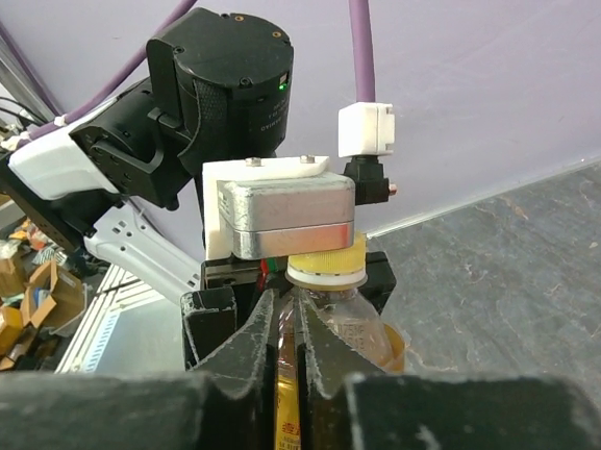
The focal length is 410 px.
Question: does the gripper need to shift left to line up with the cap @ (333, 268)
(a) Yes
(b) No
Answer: b

